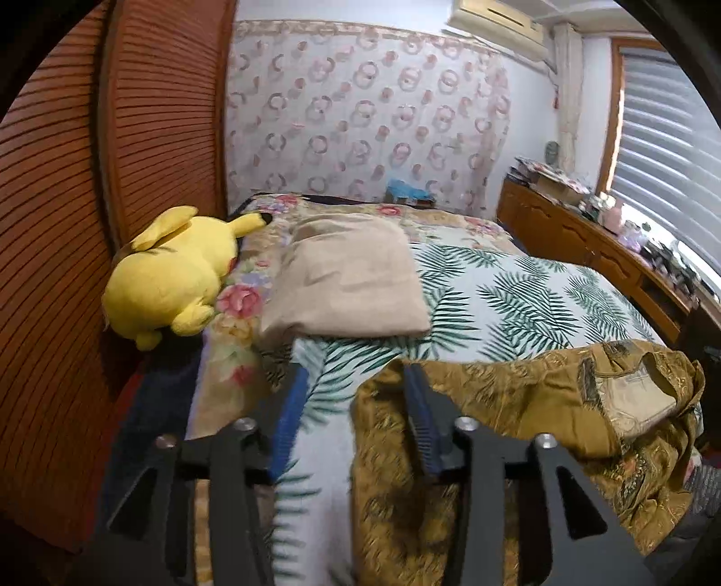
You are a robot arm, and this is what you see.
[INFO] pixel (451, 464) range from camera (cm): 6
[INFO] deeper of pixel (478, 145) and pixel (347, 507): pixel (478, 145)
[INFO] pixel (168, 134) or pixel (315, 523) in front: pixel (315, 523)
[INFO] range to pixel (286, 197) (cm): 131
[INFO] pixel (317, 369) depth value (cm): 23
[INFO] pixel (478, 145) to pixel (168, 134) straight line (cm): 212
